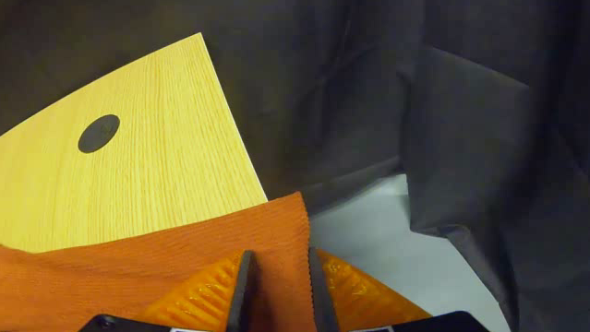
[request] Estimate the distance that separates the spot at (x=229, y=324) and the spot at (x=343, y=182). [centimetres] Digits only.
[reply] 72
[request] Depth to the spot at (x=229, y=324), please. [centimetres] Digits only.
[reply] 8
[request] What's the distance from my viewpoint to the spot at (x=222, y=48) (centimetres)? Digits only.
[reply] 39
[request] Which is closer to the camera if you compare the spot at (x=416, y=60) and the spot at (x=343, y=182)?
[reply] spot at (x=416, y=60)
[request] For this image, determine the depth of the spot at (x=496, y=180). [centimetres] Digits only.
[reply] 52
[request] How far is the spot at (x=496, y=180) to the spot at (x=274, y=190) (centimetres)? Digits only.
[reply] 50
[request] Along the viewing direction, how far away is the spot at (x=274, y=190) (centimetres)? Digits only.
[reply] 71
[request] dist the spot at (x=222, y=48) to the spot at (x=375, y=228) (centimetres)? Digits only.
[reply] 68
